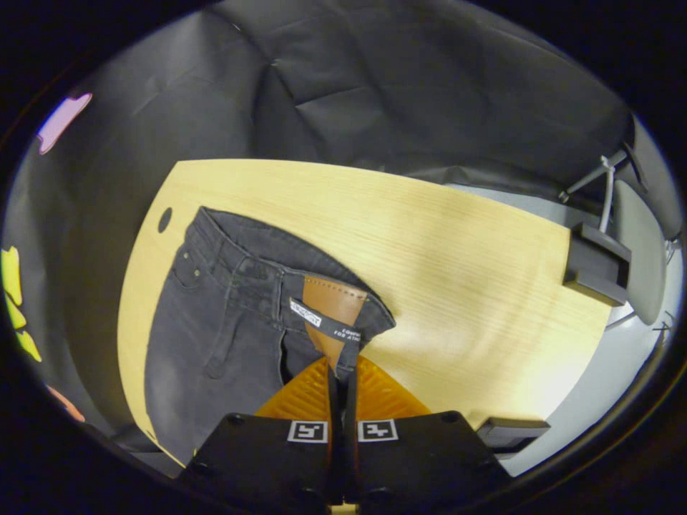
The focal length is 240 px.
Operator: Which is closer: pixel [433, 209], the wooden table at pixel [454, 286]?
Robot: the wooden table at pixel [454, 286]
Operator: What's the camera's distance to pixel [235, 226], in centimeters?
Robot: 23.6 centimeters
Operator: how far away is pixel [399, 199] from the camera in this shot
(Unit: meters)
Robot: 0.193 meters
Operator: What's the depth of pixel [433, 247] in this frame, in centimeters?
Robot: 17.0 centimeters
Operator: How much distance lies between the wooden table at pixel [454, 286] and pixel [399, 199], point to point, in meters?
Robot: 0.096 meters
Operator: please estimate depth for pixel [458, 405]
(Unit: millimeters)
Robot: 121 millimeters
